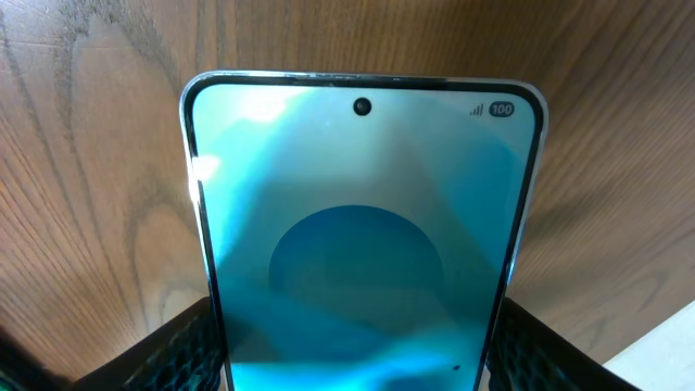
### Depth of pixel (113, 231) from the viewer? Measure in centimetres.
24.0

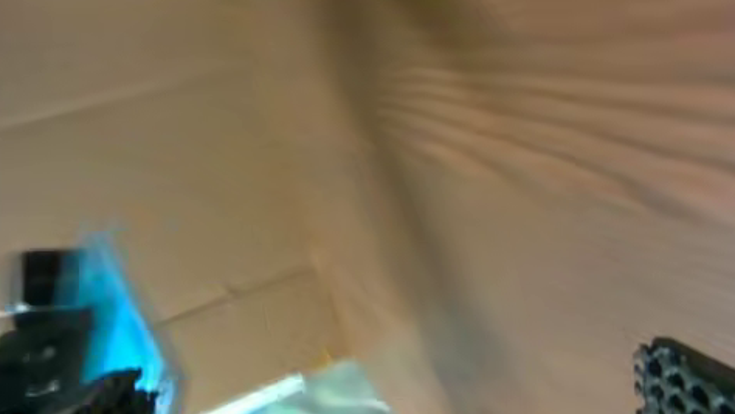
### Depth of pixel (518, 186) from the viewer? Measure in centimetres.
24.6

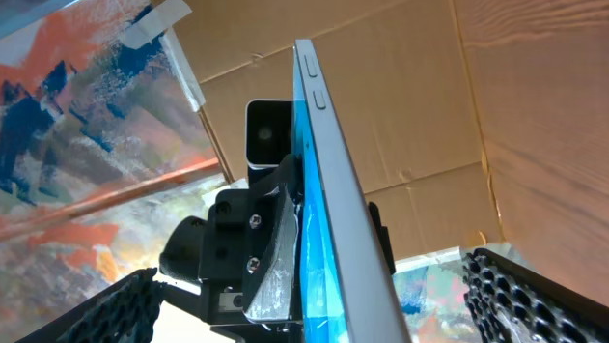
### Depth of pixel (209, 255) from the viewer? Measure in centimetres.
16.7

